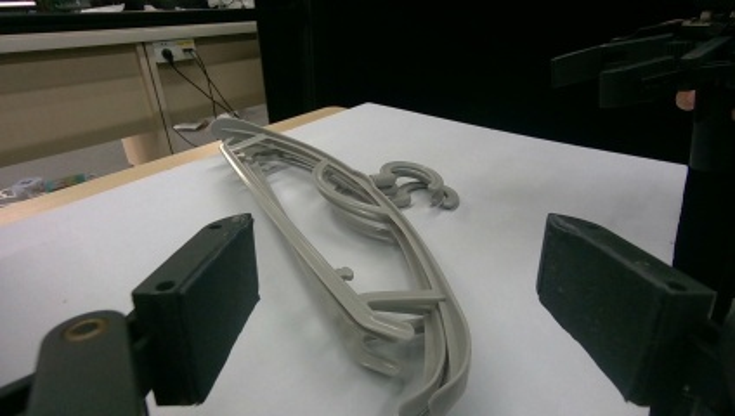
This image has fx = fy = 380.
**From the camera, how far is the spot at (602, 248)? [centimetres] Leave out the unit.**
7.8

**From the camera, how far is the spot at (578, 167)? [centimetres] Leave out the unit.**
48.3

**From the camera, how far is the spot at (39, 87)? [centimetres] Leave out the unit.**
116.2

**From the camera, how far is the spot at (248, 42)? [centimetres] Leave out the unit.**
167.6

